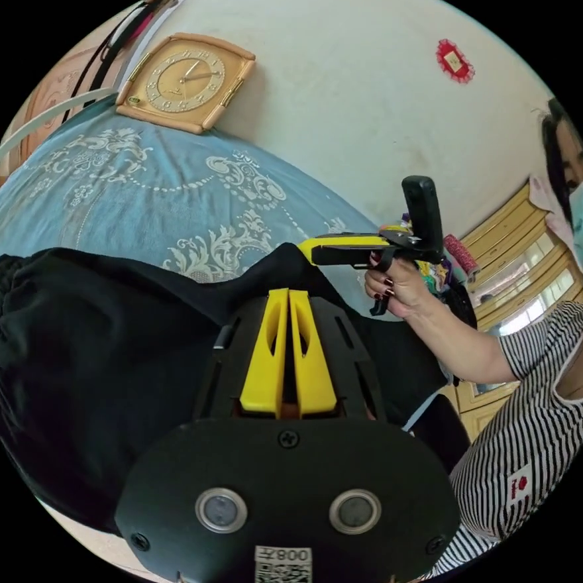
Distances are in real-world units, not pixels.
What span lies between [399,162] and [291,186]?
821 mm

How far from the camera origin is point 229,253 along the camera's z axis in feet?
1.343

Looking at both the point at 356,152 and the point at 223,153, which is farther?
the point at 356,152

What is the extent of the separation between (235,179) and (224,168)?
3.10 inches

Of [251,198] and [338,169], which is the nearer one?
[251,198]

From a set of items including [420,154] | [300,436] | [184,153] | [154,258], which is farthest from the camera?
[420,154]

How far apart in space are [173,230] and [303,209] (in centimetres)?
56.8

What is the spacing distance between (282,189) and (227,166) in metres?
0.259

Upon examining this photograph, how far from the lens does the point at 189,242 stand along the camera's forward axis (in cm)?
35.9

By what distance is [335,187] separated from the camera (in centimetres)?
119.0

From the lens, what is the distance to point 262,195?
2.083 ft

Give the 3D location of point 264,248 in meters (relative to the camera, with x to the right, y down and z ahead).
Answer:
(-0.073, -0.117, 0.488)

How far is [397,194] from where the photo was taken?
47.42 inches

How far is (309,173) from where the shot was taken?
1089mm

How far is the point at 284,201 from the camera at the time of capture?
27.94 inches

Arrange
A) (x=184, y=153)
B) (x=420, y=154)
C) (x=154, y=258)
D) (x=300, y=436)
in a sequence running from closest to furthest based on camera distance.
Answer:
(x=300, y=436), (x=154, y=258), (x=184, y=153), (x=420, y=154)

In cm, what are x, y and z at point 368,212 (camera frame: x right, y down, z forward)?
(63.7, -66.3, 140.0)

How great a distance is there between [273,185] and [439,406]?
1357 millimetres

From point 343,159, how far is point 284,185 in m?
0.540

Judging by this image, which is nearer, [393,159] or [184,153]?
[184,153]

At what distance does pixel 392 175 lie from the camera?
1.060m

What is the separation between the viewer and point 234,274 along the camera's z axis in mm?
387

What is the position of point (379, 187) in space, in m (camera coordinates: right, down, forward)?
(0.655, -0.773, 1.171)
